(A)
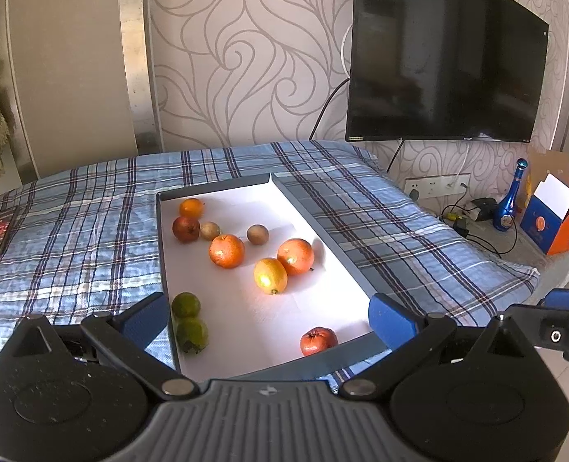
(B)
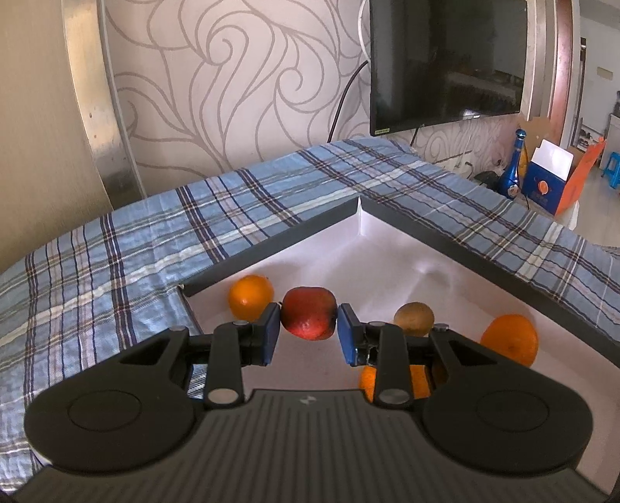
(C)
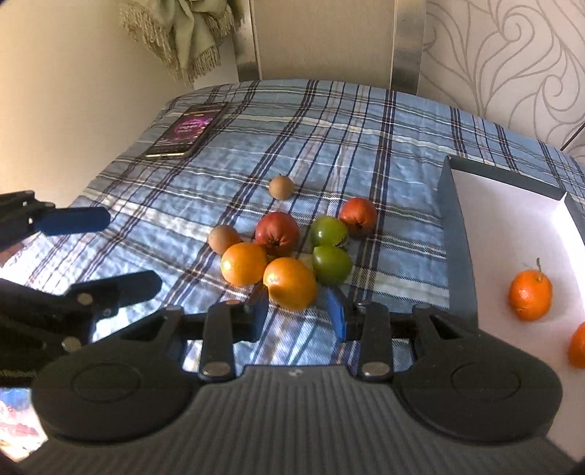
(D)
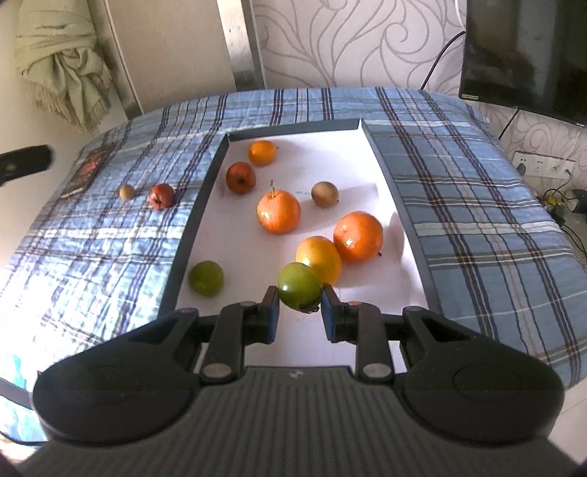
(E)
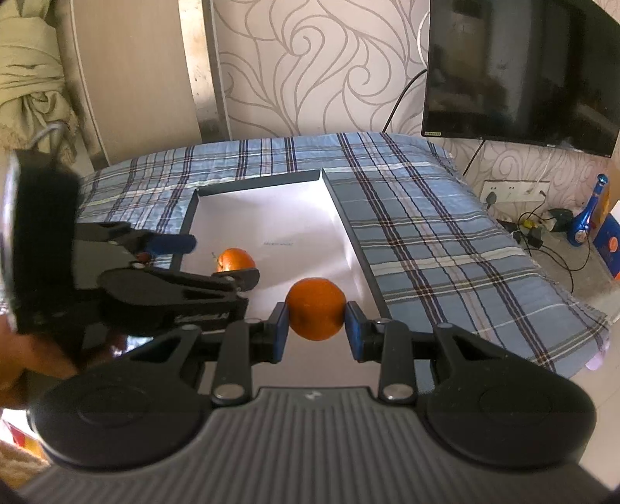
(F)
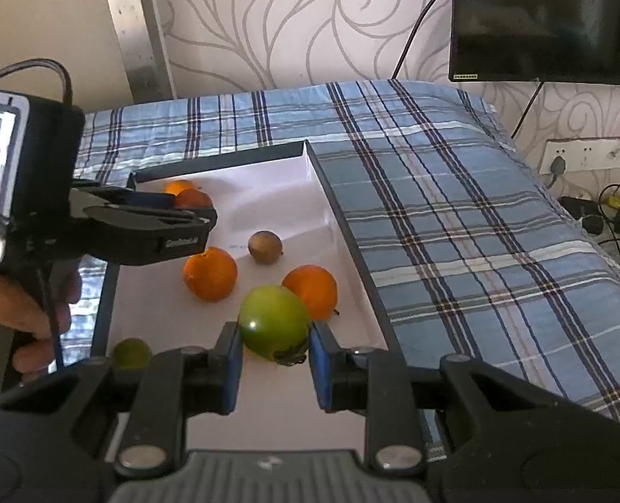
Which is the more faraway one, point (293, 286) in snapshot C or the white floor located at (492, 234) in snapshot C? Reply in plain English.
Of point (293, 286) in snapshot C and the white floor located at (492, 234) in snapshot C, the one with the larger depth is the white floor located at (492, 234) in snapshot C.

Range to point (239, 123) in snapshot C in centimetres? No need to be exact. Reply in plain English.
The depth of point (239, 123) in snapshot C is 38 cm.

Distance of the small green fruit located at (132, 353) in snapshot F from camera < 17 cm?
No

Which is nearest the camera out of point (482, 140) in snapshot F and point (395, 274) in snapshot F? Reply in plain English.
In the comparison between point (482, 140) in snapshot F and point (395, 274) in snapshot F, the closer to the camera is point (395, 274) in snapshot F.

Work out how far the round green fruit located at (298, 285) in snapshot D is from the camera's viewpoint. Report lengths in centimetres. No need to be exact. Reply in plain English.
The round green fruit located at (298, 285) in snapshot D lies at roughly 14 cm from the camera.

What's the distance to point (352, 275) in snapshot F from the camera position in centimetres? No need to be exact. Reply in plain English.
The camera sees point (352, 275) in snapshot F at a depth of 30 cm.

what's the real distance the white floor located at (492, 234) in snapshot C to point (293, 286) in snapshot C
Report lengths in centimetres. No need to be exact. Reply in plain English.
distance from the white floor located at (492, 234) in snapshot C to point (293, 286) in snapshot C is roughly 20 cm

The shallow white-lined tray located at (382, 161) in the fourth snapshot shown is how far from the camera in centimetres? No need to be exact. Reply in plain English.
From the lens, the shallow white-lined tray located at (382, 161) in the fourth snapshot shown is about 26 cm away.

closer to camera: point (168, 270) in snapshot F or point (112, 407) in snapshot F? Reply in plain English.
Of point (168, 270) in snapshot F and point (112, 407) in snapshot F, the one in front from the camera's view is point (112, 407) in snapshot F.

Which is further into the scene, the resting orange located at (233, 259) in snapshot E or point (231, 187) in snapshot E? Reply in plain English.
Given the resting orange located at (233, 259) in snapshot E and point (231, 187) in snapshot E, the farther one from the lens is point (231, 187) in snapshot E.

